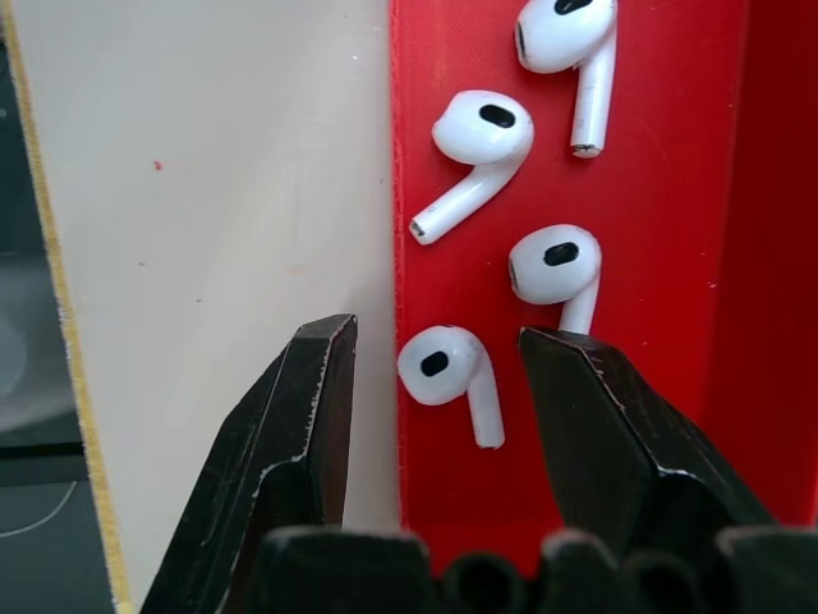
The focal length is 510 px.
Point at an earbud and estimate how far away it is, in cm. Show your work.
Pixel: (444, 363)
Opposite edges: (409, 341), (499, 406)
Span in pixels = sqrt((499 - 409)^2 + (406 - 341)^2) = 111 px
Physical span ≈ 2.3 cm
Distance = focal length * physical span / span in pixels = 510 * 2.3 / 111 = 10.6 cm
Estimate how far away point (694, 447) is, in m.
0.063
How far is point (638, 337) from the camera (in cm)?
10.9
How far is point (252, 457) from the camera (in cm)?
6.1
